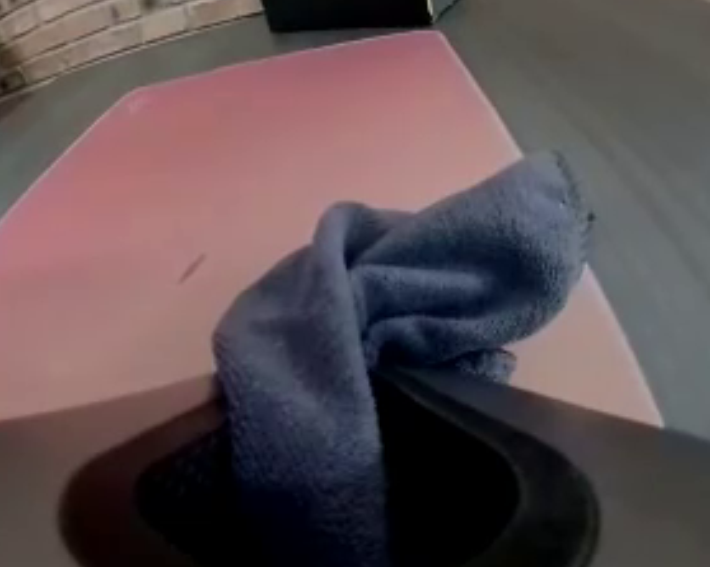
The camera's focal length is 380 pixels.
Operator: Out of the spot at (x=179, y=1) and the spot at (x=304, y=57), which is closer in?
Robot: spot at (x=304, y=57)
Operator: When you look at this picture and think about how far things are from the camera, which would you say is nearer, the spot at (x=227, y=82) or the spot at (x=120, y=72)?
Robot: spot at (x=227, y=82)
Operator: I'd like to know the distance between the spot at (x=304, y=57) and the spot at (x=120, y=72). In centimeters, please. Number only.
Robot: 38.4
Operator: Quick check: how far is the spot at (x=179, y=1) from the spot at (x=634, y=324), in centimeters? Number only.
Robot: 82.4
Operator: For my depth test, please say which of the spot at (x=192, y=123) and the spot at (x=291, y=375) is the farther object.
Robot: spot at (x=192, y=123)
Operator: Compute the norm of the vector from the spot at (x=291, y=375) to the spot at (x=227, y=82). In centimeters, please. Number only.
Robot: 37.3
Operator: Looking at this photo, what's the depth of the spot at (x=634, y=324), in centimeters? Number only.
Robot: 13.2
